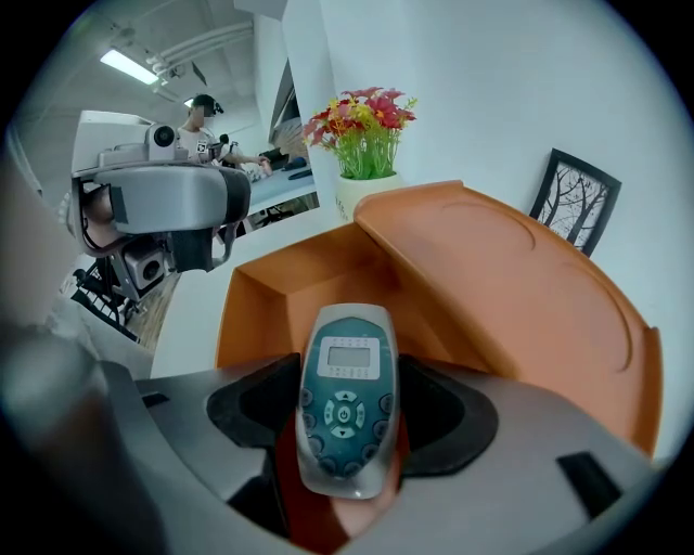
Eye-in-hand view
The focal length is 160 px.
between the point at (284, 324) and the remote at (345, 381) which is further from camera
Answer:
The point at (284, 324)
How far back from the lens is the point at (337, 365)?
Answer:
About 8.3cm
Out of the point at (219, 304) and the point at (466, 235), which one is the farther away?
Answer:
The point at (219, 304)
Not the pixel distance, the real one: how far is the remote at (345, 381) from the point at (219, 304)?
Answer:
About 22.5cm
In this image, which is closer: the point at (262, 310) or the point at (434, 289)?
Answer:
The point at (434, 289)
Find the distance between the point at (343, 320) and the camera.
Answer:
About 9.9cm
How far is the point at (434, 289) to the point at (337, 365)?
Answer:
About 6.6cm
